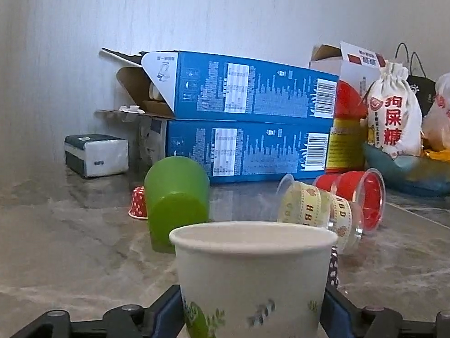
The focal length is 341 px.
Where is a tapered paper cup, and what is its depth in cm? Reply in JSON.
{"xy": [252, 301], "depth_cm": 10.8}
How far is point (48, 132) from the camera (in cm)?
59.6
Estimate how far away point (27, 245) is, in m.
0.283
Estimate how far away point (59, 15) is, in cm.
52.6
